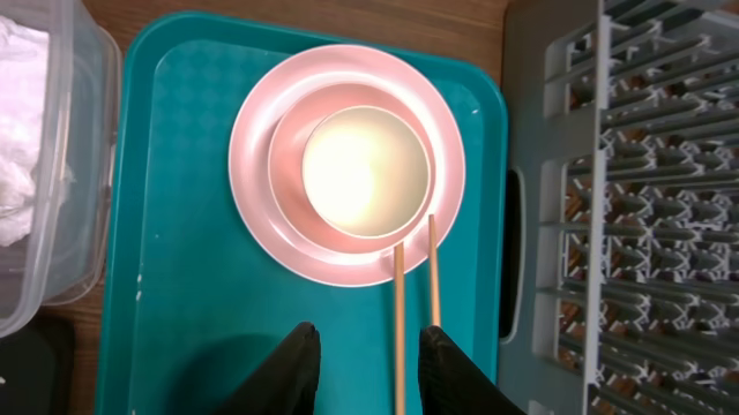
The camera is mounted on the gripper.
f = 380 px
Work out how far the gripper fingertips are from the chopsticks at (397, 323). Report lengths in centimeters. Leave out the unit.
20.5
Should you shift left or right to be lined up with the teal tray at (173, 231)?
left
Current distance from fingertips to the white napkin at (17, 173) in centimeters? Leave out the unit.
25.4
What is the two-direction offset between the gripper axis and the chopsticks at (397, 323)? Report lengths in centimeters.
right 2.1 / down 13.6
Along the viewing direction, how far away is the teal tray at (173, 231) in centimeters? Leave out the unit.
27.2
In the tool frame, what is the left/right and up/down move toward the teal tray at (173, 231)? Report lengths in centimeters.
left 14.3 / down 6.2
